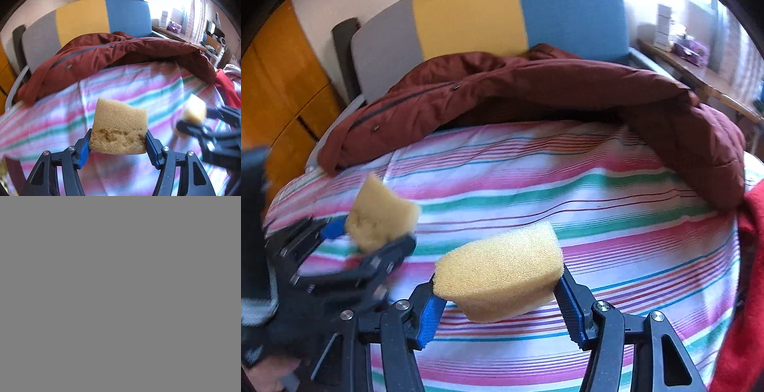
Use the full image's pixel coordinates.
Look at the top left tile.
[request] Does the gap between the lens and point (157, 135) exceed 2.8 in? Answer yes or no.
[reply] yes
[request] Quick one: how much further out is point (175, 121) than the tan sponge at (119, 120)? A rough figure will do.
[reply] 2 in
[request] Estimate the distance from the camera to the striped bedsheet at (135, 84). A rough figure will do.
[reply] 8 in
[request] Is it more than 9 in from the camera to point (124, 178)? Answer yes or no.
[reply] no
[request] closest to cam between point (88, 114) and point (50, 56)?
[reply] point (88, 114)
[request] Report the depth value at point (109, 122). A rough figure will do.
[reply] 4 in
